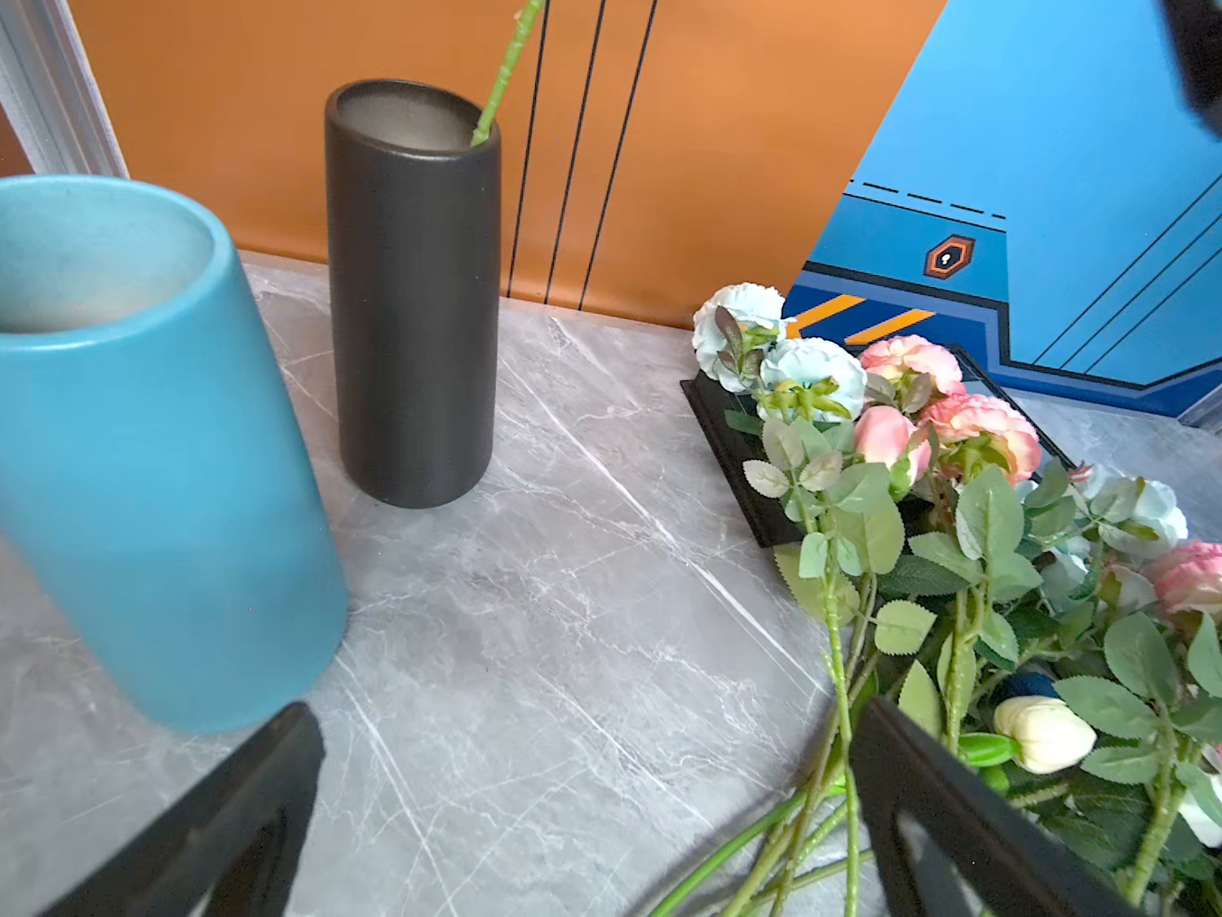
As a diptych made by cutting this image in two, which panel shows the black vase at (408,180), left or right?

Left.

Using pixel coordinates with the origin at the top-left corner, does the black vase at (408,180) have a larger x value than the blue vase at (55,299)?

Yes.

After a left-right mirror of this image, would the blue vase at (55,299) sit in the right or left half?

Right.

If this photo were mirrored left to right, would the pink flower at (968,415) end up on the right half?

No.

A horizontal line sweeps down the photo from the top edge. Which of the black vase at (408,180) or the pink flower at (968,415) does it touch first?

The black vase.

